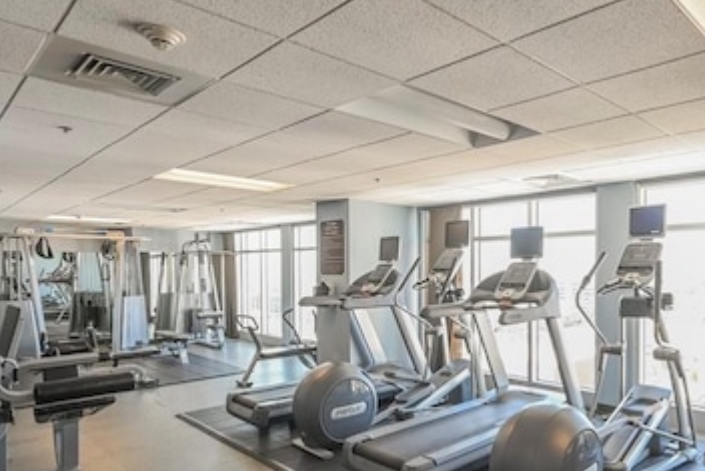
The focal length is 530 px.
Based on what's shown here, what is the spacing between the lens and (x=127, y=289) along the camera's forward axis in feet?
31.9

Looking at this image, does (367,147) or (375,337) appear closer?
(367,147)

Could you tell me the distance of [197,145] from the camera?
450cm

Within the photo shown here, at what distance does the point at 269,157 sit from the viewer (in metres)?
4.88

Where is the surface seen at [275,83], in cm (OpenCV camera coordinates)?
(-36, -78, 300)

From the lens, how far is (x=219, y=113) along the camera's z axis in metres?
3.60

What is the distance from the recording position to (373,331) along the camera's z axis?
683cm

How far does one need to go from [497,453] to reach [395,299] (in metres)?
2.96

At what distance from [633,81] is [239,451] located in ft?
13.9

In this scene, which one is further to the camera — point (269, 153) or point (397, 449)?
point (269, 153)

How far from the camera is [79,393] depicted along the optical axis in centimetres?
390

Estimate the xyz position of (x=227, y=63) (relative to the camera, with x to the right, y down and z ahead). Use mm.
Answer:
(-543, -794, 2757)

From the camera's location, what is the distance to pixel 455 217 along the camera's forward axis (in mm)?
7537

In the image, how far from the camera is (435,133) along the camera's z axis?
154 inches

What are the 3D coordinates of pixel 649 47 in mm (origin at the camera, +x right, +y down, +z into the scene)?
(1309, -831, 2182)

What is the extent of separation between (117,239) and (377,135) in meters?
5.83

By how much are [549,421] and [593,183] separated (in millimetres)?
3615

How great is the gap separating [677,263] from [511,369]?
2790 millimetres

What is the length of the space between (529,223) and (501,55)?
4.62 metres

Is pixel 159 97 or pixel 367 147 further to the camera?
pixel 367 147

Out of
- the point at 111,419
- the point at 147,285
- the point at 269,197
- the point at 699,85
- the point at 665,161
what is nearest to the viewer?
the point at 699,85

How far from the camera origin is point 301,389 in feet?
15.4

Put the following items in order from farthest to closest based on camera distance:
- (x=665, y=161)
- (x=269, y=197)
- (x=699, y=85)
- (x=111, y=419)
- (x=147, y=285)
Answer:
(x=147, y=285) > (x=269, y=197) > (x=111, y=419) > (x=665, y=161) > (x=699, y=85)
